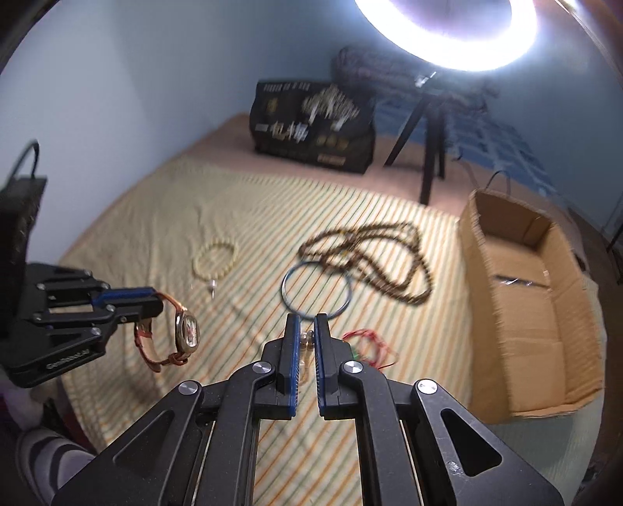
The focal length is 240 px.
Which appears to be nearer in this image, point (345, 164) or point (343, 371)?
point (343, 371)

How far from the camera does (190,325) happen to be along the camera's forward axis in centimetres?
15.5

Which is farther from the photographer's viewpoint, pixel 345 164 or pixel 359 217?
pixel 345 164

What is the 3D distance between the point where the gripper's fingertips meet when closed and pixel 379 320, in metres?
0.106

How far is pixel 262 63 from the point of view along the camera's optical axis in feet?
1.879

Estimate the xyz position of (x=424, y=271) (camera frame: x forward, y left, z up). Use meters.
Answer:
(0.239, -0.129, -0.014)

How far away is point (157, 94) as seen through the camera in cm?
36.9

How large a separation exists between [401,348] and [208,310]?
19.0 cm

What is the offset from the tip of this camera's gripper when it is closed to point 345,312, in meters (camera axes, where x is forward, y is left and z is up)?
(0.089, -0.035, -0.013)

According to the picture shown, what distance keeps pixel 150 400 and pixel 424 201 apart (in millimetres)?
428

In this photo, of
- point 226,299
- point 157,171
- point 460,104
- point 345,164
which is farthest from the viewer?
point 460,104

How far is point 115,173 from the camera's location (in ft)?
1.223

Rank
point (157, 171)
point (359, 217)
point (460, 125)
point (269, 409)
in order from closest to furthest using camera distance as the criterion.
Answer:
point (269, 409), point (359, 217), point (157, 171), point (460, 125)

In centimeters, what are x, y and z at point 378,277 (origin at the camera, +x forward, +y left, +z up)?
(24.0, -7.4, -1.9)

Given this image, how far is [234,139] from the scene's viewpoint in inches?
19.97

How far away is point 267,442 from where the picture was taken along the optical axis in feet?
0.478

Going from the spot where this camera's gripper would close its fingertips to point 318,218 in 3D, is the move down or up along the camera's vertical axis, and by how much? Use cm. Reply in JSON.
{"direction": "up", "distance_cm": 8.8}

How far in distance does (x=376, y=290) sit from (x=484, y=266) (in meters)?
0.109

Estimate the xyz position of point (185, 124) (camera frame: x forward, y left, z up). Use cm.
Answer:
(48.2, 30.6, 34.1)

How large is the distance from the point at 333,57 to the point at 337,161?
3.063 ft

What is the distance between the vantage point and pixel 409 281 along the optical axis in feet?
0.760

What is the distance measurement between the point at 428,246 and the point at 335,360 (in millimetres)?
234

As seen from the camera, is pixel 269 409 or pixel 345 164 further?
pixel 345 164

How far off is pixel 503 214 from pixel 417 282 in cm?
17.2

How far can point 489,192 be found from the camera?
23.0 cm

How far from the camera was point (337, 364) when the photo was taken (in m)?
0.078

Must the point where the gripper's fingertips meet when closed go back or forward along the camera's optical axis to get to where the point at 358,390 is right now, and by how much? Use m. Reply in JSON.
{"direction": "back", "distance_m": 0.064}
